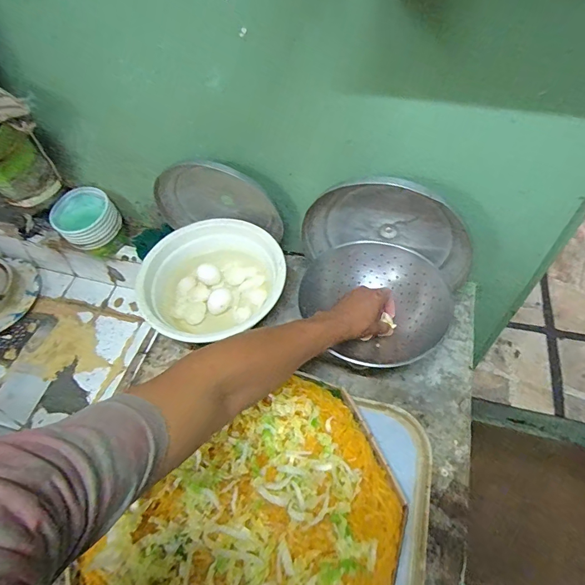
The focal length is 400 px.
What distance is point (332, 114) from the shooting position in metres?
0.580

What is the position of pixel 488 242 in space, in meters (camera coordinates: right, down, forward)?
(0.328, -0.083, 0.668)

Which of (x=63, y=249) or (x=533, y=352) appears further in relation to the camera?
(x=533, y=352)

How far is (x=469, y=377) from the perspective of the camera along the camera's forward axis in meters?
0.647

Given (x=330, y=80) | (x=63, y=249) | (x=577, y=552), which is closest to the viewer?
(x=330, y=80)

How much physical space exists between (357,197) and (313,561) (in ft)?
1.639

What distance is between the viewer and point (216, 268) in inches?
30.09

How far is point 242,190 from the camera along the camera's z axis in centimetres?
71.8

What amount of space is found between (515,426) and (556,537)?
1.066ft

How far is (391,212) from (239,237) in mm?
285

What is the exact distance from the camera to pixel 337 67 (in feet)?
1.717

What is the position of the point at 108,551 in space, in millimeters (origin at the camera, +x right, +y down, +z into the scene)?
(-220, 310, 478)

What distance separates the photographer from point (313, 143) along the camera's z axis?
621mm

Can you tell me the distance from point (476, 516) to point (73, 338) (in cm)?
131.7

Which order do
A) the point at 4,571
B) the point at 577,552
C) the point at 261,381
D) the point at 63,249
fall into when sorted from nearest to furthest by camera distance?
the point at 4,571 → the point at 261,381 → the point at 63,249 → the point at 577,552

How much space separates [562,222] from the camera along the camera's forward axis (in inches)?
23.29

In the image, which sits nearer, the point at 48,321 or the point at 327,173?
the point at 327,173

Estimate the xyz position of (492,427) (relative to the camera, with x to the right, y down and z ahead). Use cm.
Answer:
(66.6, 45.1, 133.0)

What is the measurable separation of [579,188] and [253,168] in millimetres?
482

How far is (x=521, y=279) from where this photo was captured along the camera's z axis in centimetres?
70.1

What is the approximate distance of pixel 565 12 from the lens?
41.6cm

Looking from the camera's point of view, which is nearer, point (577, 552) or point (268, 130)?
point (268, 130)

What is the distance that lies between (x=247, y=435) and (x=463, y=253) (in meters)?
0.423
